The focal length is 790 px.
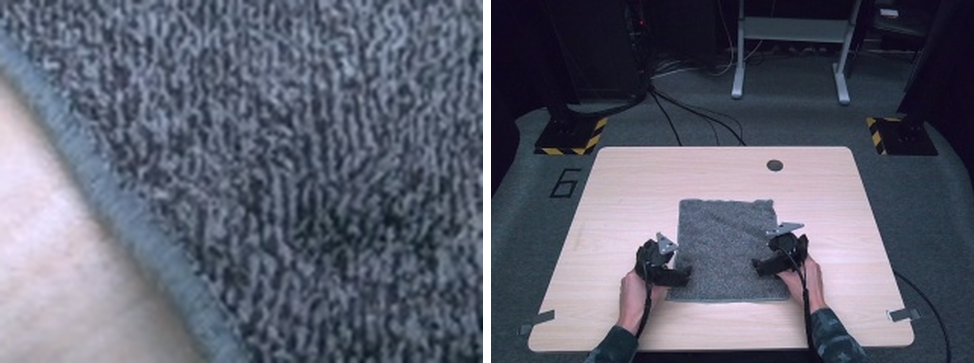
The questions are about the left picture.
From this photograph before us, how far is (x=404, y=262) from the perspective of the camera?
9.9cm

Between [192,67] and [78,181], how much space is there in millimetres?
24

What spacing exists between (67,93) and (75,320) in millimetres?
37

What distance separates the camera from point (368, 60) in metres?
0.112

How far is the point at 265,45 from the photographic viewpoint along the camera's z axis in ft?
0.373

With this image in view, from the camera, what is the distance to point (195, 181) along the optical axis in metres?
0.102

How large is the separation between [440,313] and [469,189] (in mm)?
17

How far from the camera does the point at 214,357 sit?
0.326 ft

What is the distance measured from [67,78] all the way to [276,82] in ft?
0.116

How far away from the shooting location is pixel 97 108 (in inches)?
4.55

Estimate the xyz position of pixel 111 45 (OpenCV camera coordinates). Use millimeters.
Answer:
(-19, -19, 115)

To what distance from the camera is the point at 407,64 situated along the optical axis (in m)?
0.113

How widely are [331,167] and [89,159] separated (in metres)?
0.037

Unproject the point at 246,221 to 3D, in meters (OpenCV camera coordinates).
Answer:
(0.000, 0.005, 0.100)

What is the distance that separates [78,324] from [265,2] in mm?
54

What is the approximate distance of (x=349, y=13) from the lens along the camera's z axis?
0.118 meters

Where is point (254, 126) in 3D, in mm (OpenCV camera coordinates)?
(1, -7, 106)

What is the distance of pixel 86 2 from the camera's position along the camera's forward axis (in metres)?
0.122
